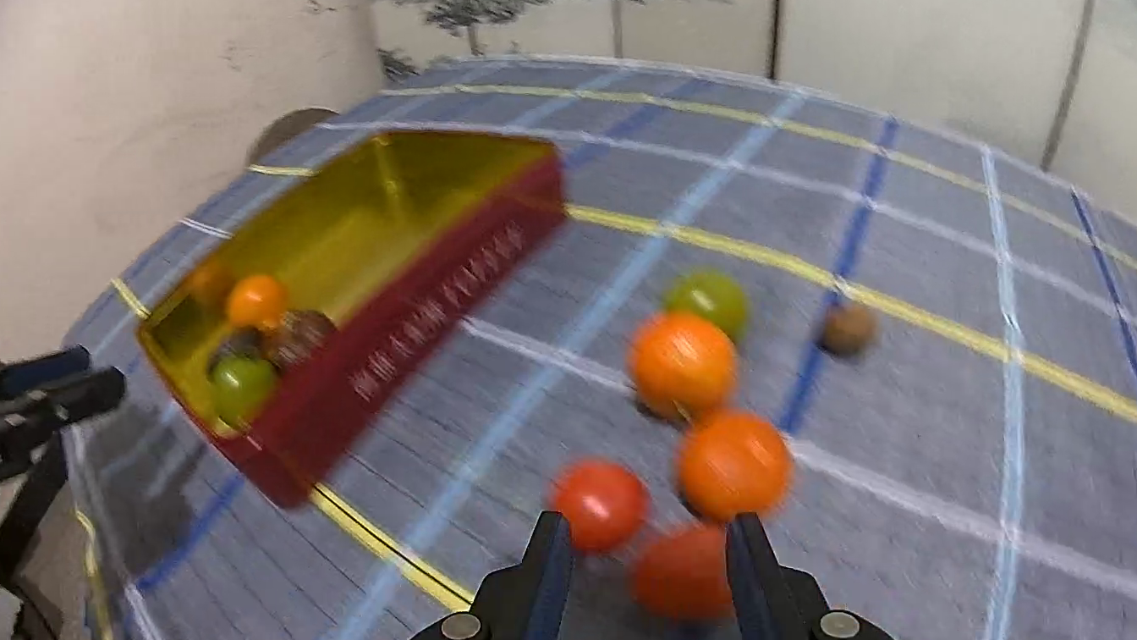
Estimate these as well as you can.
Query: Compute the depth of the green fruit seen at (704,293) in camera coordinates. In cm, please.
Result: 20.4 cm
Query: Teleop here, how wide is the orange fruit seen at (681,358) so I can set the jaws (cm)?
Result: 3.9 cm
